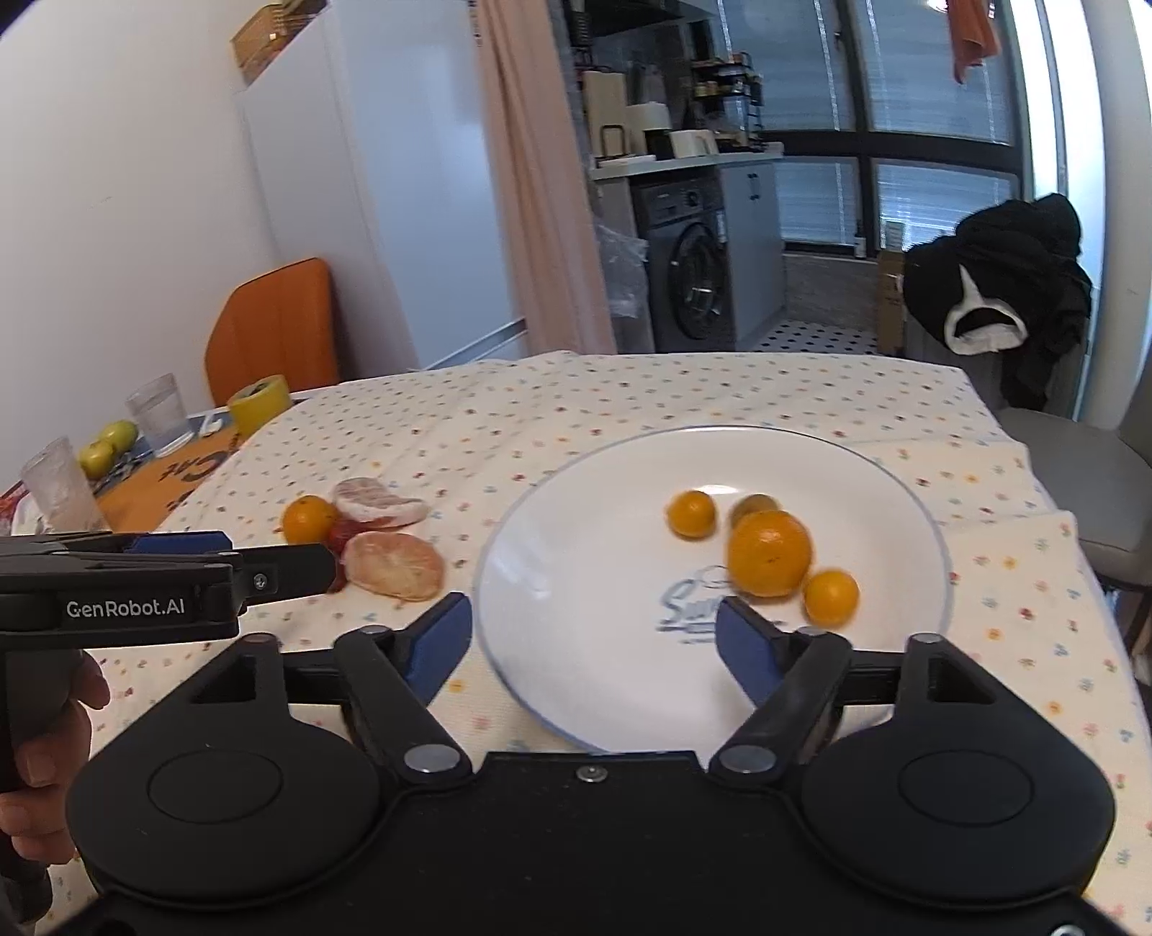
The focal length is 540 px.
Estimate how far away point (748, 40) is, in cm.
197.0
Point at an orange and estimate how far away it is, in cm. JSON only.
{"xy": [770, 544], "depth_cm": 22.0}
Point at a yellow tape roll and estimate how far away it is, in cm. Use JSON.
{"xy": [258, 404], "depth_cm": 52.2}
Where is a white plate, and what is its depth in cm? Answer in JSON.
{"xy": [594, 605], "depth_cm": 24.5}
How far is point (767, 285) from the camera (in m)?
2.330
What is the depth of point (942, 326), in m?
0.870
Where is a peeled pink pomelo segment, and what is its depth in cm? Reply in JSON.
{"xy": [361, 498], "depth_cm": 33.9}
